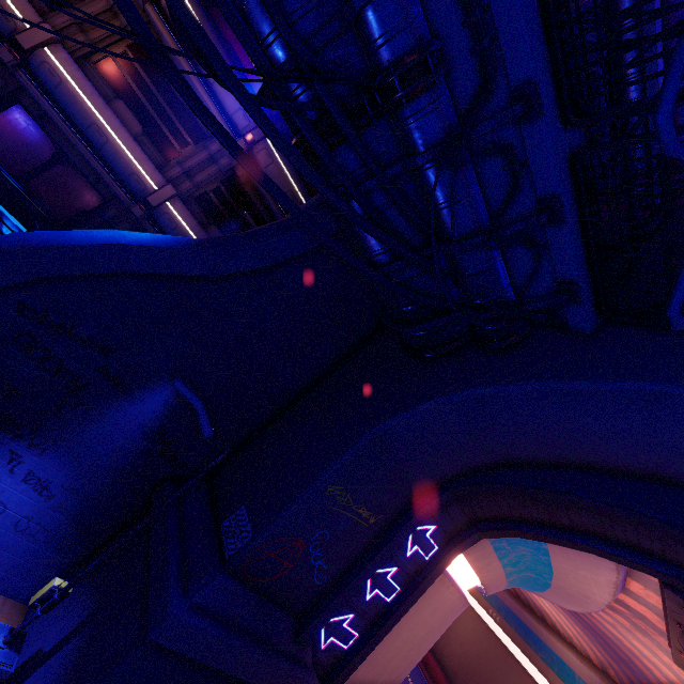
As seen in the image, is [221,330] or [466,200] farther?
[221,330]

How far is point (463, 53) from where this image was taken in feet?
15.4

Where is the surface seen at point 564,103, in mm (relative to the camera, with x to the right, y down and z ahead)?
(2828, -3031, 4340)

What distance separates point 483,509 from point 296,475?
5.09 meters

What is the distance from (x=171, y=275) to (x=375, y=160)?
4858mm

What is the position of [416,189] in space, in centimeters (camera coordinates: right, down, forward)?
(135, -277, 622)

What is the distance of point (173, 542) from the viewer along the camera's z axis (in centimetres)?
662

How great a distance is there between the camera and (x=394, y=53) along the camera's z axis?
14.8 feet

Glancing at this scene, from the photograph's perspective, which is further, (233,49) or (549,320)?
(233,49)

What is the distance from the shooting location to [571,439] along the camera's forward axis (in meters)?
6.52

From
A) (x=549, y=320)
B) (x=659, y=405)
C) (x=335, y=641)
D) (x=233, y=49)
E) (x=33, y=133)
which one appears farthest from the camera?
(x=233, y=49)

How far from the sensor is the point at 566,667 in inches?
1049

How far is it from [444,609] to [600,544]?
23.7ft

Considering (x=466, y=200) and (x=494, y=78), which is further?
(x=466, y=200)

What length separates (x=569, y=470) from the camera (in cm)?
703

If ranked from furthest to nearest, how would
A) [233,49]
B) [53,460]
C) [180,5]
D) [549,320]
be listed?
[233,49] → [53,460] → [549,320] → [180,5]

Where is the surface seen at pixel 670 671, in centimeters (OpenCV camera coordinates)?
(1344, 1348, 1398)

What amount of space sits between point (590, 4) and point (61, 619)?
1592 cm

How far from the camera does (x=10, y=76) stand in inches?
423

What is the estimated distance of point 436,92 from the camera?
4.75m

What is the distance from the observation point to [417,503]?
8.15 metres

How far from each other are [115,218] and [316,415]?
36.3ft

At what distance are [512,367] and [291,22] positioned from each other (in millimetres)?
6527
